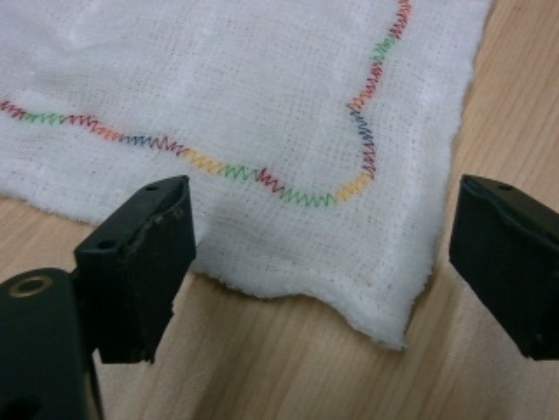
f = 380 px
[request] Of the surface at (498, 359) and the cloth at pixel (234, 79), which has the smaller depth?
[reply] The surface at (498, 359).
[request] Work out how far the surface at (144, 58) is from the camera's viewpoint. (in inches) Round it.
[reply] 5 in.
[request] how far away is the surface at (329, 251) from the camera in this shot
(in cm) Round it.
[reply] 11 cm.
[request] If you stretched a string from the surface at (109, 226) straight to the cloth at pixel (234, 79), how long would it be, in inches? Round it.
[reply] 3 in.
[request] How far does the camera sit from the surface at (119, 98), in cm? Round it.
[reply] 13 cm.
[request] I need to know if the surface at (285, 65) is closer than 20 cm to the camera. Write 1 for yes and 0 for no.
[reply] 1
